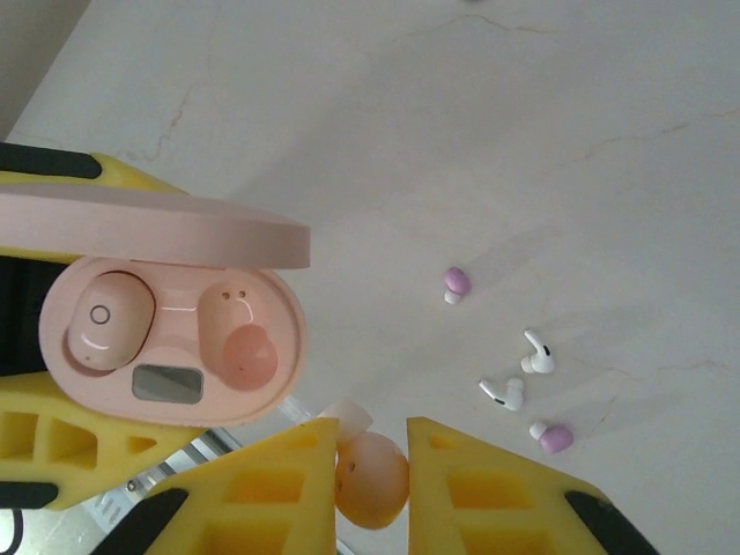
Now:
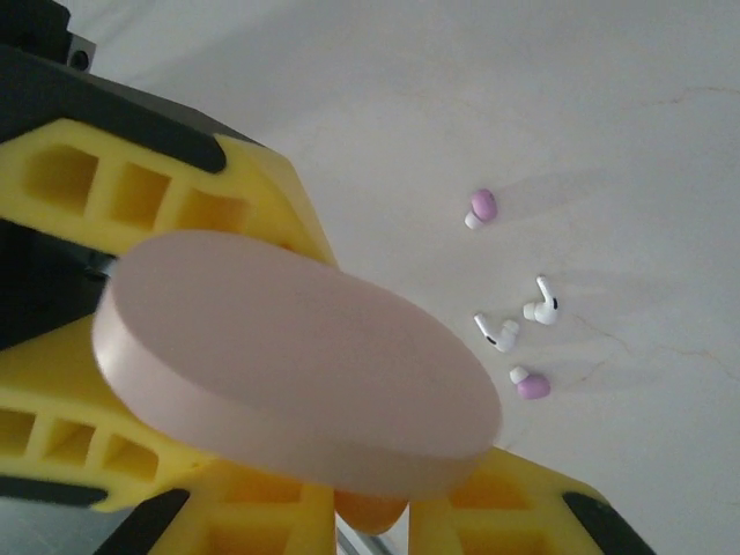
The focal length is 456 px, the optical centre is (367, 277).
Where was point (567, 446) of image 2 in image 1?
[613, 496]
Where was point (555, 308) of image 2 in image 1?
[548, 354]
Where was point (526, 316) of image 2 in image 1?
[526, 370]
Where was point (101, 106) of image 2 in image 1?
moved
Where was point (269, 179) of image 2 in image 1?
moved
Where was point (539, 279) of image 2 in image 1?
[526, 332]
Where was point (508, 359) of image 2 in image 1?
[523, 416]
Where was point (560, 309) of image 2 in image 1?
[554, 355]
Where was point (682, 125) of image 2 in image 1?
[601, 173]
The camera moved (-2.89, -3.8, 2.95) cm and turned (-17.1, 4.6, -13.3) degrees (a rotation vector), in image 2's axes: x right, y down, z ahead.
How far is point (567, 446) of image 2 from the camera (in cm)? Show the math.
Match in image 1: (613, 496)
Lens distortion: small
With the camera's turn undone = (613, 496) rotated by (17.1, -4.6, 13.3) degrees = (512, 381)
Shift in y = 381 - 446 = -65 px
Pixels from centre = 381 - 277 = 104 px
Depth = (focal length · move down - pixels from centre · move ahead) / shift = (456 · (-3.8) - 104 · 2.95) / (-65) = (-1732.8 - 306.8) / (-65) = -2039.6 / (-65) = 31.4 cm
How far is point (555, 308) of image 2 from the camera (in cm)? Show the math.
Match in image 1: (548, 354)
Lens distortion: small
With the camera's turn undone = (548, 354) rotated by (17.1, -4.6, 13.3) degrees = (498, 252)
Shift in x = 498 - 555 = -57 px
Pixels from centre = 498 - 367 = 131 px
Depth = (focal length · move right - pixels from centre · move ahead) / shift = (456 · (-2.89) - 131 · 2.95) / (-57) = (-1317.84 - 386.45) / (-57) = -1704.29 / (-57) = 29.9 cm
